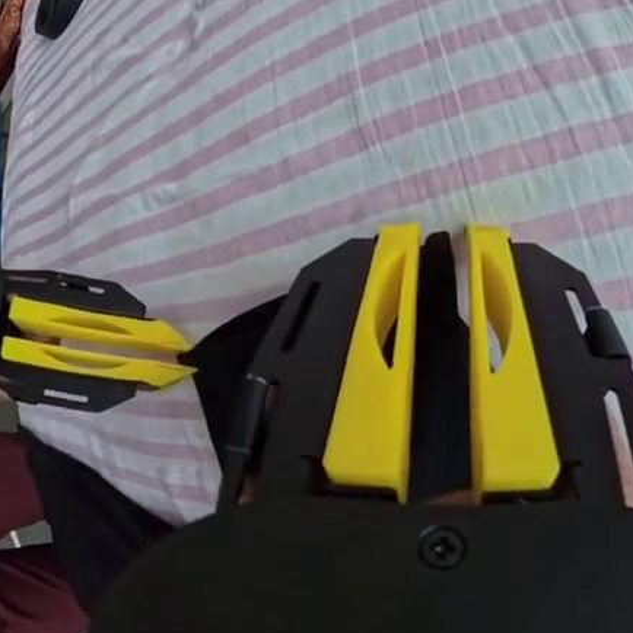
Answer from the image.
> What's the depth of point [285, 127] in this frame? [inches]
About 8.6 in from the camera.
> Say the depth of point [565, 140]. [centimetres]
13.5 cm from the camera.
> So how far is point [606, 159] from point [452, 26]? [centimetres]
Around 9.9 cm.
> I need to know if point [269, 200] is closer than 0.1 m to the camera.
No
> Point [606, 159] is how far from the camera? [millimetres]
Maybe 127 mm.
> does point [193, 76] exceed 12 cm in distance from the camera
Yes
